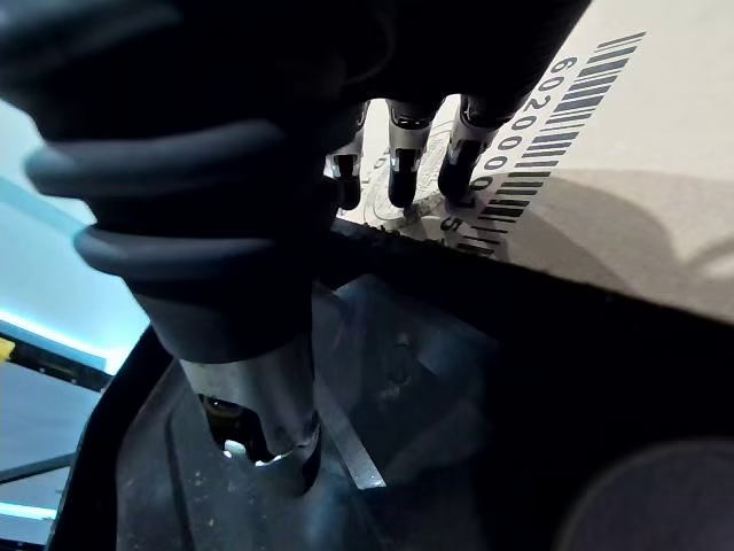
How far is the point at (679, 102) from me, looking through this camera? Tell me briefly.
The distance from the camera to the point at (679, 102) is 98 millimeters.
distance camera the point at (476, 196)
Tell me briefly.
The distance between the lens and the point at (476, 196) is 140 millimeters.
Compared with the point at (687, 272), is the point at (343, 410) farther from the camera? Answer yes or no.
Yes
